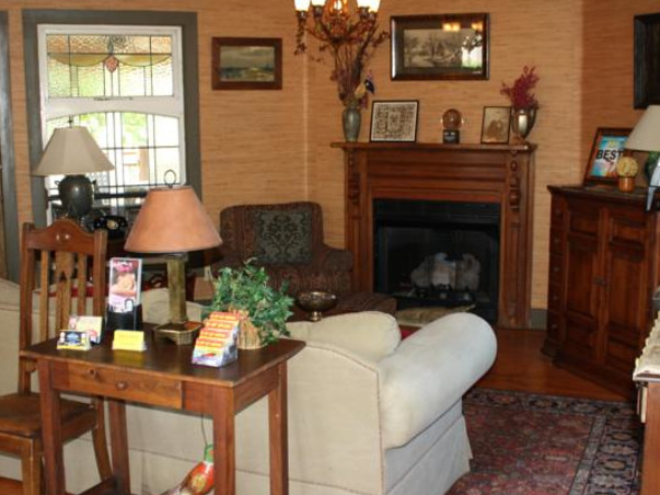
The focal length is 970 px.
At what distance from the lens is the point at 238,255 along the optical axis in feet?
23.8

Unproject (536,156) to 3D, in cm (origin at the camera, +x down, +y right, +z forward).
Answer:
(-66, 150, 709)

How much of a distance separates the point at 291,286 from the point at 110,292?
336 cm

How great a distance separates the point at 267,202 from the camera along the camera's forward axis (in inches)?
308

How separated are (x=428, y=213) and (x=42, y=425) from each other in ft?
14.5

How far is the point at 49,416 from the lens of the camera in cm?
343

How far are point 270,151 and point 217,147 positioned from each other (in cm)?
45

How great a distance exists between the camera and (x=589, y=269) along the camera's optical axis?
5885 mm

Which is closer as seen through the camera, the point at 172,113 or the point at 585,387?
the point at 585,387

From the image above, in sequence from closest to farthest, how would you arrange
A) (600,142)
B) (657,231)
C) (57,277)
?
(57,277)
(657,231)
(600,142)

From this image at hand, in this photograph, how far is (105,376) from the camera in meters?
3.26

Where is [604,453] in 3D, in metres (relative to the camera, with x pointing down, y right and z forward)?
(0.99, 1.32, 4.68)

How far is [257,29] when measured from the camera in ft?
24.9

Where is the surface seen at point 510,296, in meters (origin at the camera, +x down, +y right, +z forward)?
(0.36, 1.34, 7.26)

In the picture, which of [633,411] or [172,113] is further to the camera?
[172,113]

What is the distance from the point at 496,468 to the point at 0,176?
14.3 feet

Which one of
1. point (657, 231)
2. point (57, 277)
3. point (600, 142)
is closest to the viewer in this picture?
point (57, 277)

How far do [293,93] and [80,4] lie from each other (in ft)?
5.77

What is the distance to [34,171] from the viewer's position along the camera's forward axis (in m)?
5.97

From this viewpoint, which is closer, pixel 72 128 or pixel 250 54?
pixel 72 128

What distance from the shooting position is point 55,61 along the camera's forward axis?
7.16 m

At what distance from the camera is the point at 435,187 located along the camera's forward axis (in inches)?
289

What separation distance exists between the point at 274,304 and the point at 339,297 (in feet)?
10.2
